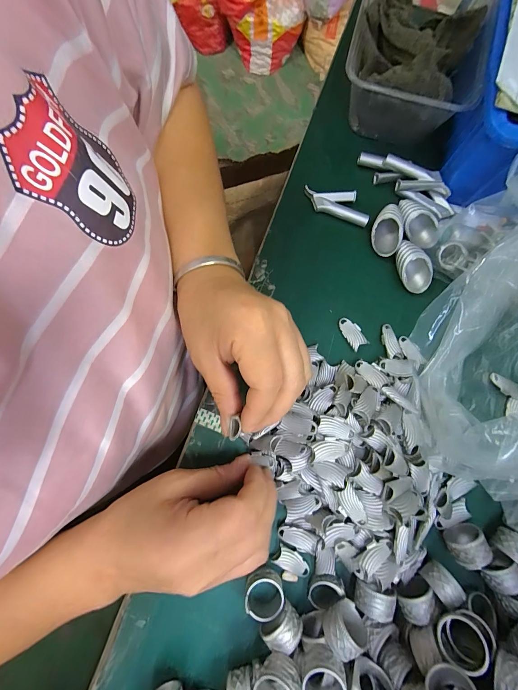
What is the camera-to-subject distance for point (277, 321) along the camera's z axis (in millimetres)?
175

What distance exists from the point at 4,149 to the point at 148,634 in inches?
12.19

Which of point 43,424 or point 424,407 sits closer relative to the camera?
point 43,424

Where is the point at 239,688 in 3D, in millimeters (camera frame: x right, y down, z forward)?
(-13, 233, 199)

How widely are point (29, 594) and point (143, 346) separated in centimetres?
16.6

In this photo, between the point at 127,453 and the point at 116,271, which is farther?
the point at 127,453

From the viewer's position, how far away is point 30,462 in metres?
0.161

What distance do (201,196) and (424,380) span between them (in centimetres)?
23.0

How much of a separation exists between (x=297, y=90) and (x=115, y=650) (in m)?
1.594

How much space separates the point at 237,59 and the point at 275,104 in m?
0.258

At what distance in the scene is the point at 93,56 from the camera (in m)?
0.130

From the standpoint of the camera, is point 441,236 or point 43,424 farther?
point 441,236

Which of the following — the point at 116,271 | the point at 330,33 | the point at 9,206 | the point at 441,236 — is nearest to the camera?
the point at 9,206

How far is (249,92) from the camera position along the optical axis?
1.213 meters

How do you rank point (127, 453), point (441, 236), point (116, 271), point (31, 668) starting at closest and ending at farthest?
point (116, 271), point (127, 453), point (441, 236), point (31, 668)

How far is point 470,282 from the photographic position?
213 mm

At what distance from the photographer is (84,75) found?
13.3 cm

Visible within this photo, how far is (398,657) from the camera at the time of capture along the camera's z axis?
201mm

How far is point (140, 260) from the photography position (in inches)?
6.67

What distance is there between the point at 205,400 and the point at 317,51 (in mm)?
1550

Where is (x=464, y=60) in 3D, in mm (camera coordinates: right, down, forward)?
(173, -239, 246)

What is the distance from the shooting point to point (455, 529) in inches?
9.30

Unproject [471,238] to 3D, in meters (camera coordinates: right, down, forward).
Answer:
(0.184, -0.092, 0.255)
